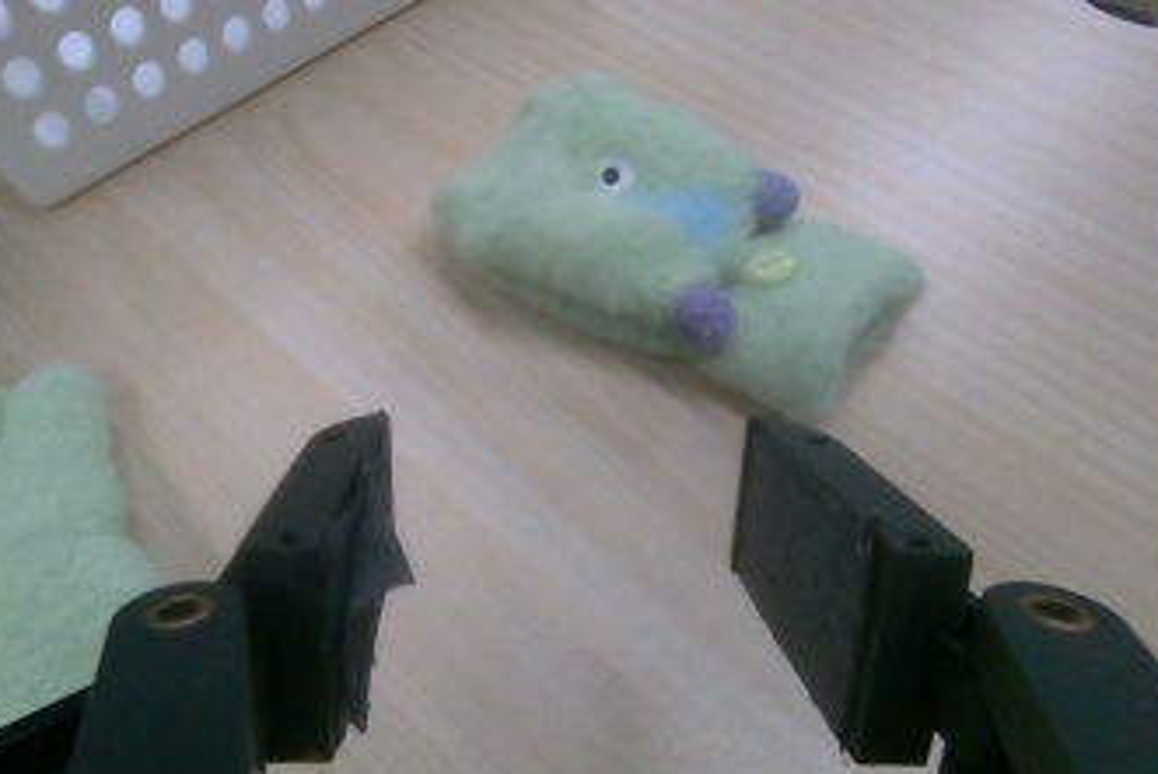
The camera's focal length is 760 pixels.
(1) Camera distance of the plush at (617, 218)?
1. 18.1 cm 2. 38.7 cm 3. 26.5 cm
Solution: 1.
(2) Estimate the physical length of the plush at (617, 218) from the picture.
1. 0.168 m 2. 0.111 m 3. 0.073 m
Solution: 2.
